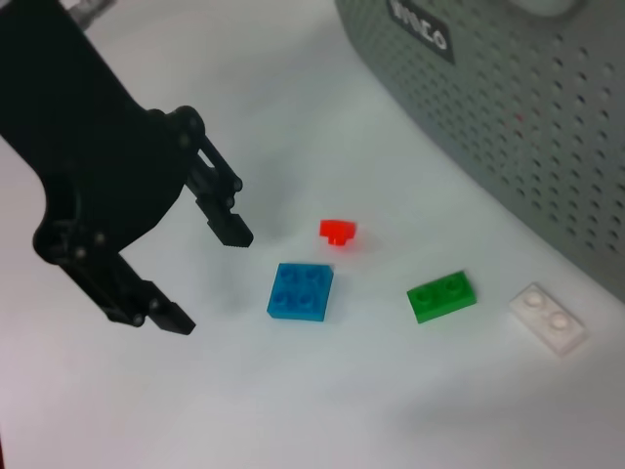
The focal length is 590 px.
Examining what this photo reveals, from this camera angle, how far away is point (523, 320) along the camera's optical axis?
28.5cm

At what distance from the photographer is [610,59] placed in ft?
0.57

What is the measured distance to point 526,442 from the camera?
10.25 inches

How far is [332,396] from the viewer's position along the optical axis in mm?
298

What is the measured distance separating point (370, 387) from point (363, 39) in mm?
211

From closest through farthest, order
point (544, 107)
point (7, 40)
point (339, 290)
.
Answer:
point (7, 40) → point (544, 107) → point (339, 290)

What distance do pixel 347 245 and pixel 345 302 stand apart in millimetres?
36

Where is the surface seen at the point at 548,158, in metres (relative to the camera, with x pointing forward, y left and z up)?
(0.239, -0.092, 0.032)

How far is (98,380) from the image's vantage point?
349mm

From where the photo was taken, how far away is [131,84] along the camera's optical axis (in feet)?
1.62

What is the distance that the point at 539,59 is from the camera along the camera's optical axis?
0.20 metres

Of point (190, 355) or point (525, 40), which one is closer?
point (525, 40)

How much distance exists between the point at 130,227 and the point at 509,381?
18.1 centimetres

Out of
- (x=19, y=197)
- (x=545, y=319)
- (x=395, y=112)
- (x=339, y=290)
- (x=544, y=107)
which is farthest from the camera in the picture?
(x=19, y=197)

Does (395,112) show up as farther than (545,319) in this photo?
Yes

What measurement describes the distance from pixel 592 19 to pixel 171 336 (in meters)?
0.27

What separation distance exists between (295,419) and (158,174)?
14.2 centimetres

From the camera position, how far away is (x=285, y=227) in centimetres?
36.4

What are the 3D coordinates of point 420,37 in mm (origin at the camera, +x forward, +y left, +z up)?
(275, -47, 92)

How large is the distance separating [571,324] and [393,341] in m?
0.08

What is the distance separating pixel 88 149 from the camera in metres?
0.21

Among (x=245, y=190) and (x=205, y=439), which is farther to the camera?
(x=245, y=190)

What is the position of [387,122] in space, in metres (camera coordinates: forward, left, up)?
(0.382, -0.044, 0.074)
